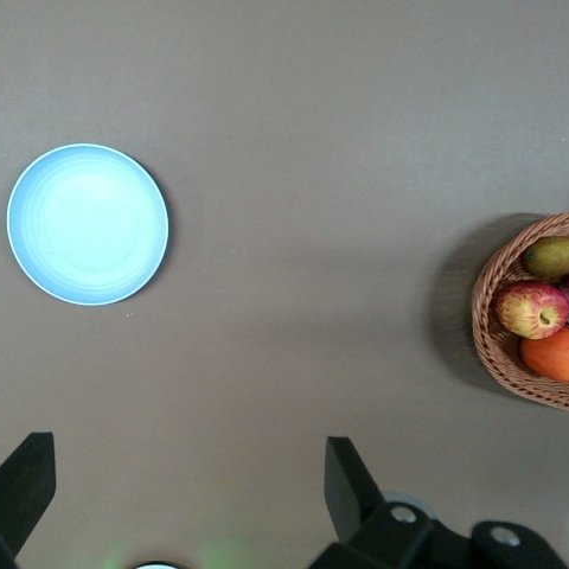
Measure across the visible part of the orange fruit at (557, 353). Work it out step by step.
True size ≈ 5.8 cm
Opposite edges: (553, 335), (565, 381)
Size in pixels = √((565 − 553)² + (381 − 335)²) = 48 px
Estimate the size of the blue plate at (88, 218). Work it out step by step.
True size ≈ 19.9 cm
Opposite edges: (87, 144), (87, 305)
Size in pixels = 305 − 144 = 161 px
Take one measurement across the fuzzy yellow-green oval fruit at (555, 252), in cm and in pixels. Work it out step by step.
True size ≈ 4.9 cm
Opposite edges: (555, 236), (555, 276)
Size in pixels = 276 − 236 = 40 px
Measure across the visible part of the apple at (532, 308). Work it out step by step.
True size ≈ 6.9 cm
Opposite edges: (532, 281), (532, 338)
Size in pixels = 338 − 281 = 57 px
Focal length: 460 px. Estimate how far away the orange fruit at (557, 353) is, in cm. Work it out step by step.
Distance = focal length × true size / size in pixels = 460 × 5.8 / 48 = 55.6 cm
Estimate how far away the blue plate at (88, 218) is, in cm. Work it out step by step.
Distance = focal length × true size / size in pixels = 460 × 19.9 / 161 = 56.9 cm
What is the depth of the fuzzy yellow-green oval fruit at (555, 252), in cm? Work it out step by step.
Distance = focal length × true size / size in pixels = 460 × 4.9 / 40 = 56.4 cm
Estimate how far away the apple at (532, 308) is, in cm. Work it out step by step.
Distance = focal length × true size / size in pixels = 460 × 6.9 / 57 = 55.7 cm
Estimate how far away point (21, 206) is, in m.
0.57
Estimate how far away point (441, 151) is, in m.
0.58
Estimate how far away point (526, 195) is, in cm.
58.9
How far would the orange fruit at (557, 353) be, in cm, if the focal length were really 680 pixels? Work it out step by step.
Distance = focal length × true size / size in pixels = 680 × 5.8 / 48 = 82.2 cm
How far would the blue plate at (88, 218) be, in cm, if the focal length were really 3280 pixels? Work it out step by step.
Distance = focal length × true size / size in pixels = 3280 × 19.9 / 161 = 405.4 cm
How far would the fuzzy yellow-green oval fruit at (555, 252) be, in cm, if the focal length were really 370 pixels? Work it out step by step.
Distance = focal length × true size / size in pixels = 370 × 4.9 / 40 = 45.3 cm
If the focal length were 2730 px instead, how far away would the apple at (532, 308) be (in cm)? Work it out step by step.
Distance = focal length × true size / size in pixels = 2730 × 6.9 / 57 = 330.5 cm
